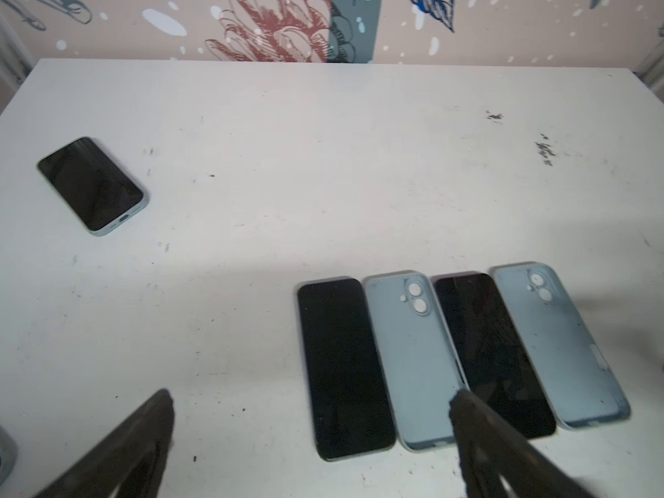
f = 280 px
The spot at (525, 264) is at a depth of 14 inches.
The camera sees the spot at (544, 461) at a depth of 3 inches.
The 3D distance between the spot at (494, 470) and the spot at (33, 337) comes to 15 inches.
